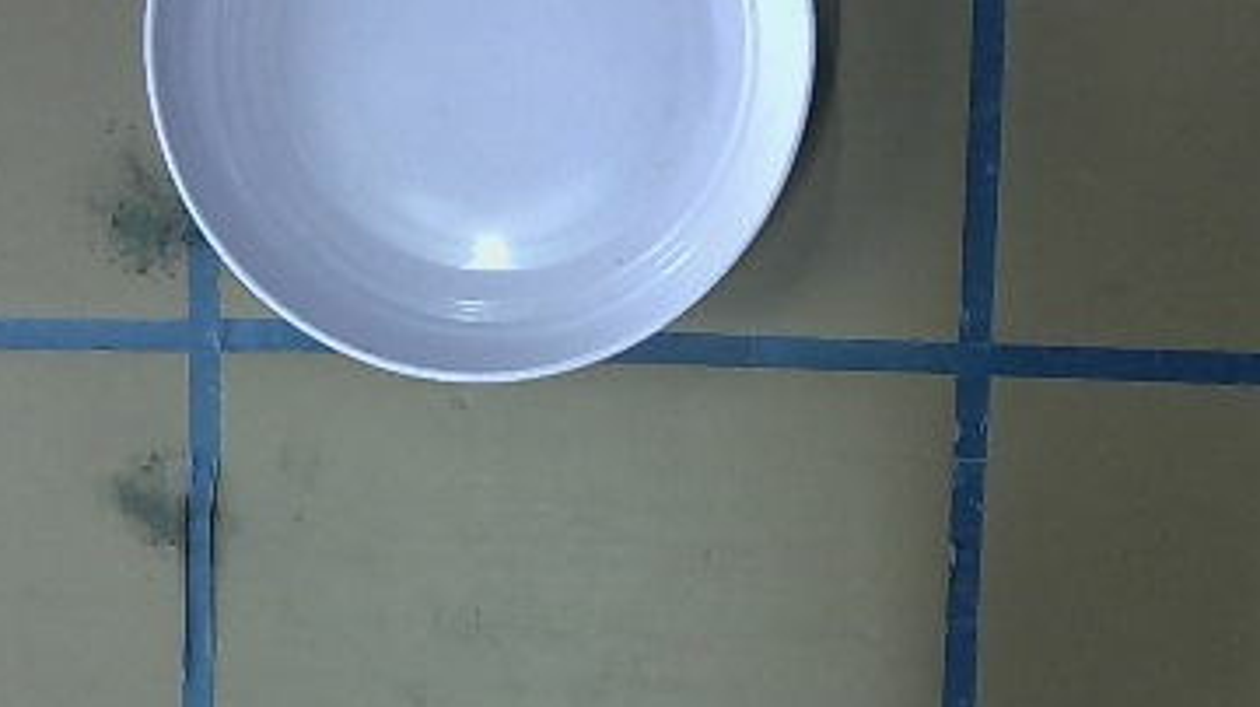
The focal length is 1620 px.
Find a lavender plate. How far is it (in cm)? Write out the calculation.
Position in the image: (481, 36)
Edges: (145, 40), (817, 40)
Span in pixels = 817 - 145 = 672 px
Actual span ~ 20.1 cm
Depth = focal length * actual span / span in pixels = 1620 * 20.1 / 672 = 48.5 cm
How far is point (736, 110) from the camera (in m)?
0.486
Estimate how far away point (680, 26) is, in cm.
49.2
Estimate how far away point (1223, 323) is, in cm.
48.5
